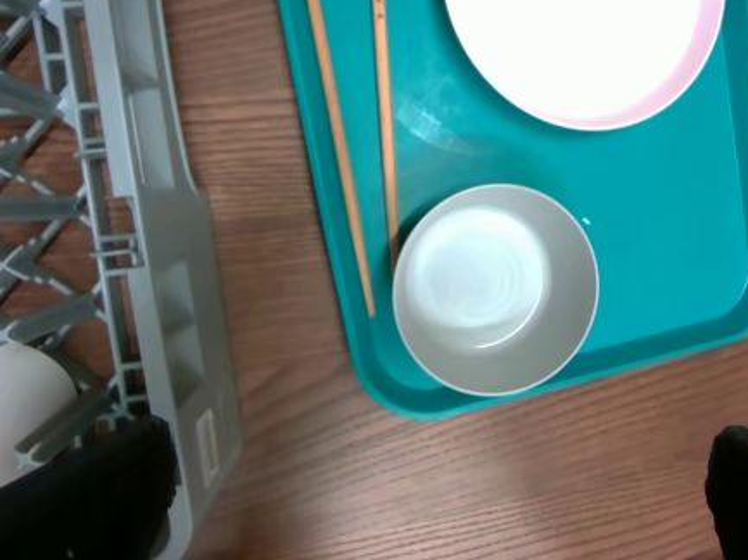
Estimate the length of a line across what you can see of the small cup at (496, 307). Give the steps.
Real span ≈ 12.2 cm
Endpoints: (496, 185), (496, 394)
Span in pixels = 394 − 185 = 209 px
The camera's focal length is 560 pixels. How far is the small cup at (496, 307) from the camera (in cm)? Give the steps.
Distance = focal length × real span / span in pixels = 560 × 12.2 / 209 = 32.7 cm
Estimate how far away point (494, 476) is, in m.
0.378
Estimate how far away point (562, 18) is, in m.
0.353
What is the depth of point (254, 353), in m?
0.340
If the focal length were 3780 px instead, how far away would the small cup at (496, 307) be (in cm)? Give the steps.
Distance = focal length × real span / span in pixels = 3780 × 12.2 / 209 = 220.7 cm
